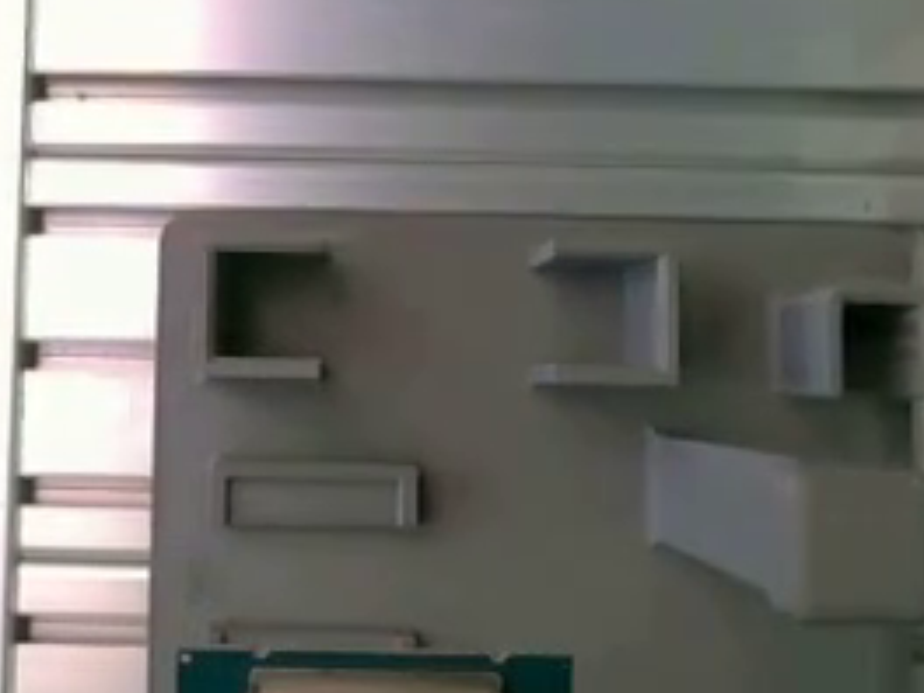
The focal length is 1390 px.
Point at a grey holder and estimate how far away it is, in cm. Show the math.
Location: (834, 540)
Opposite edges: (778, 609), (799, 460)
Apparent size = √((799 − 778)² + (609 − 460)²) = 150 px
True size ≈ 3.0 cm
Depth = focal length × true size ÷ apparent size = 1390 × 3.0 ÷ 150 = 27.8 cm
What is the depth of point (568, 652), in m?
0.40
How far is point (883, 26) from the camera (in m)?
0.41
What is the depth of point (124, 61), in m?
0.42
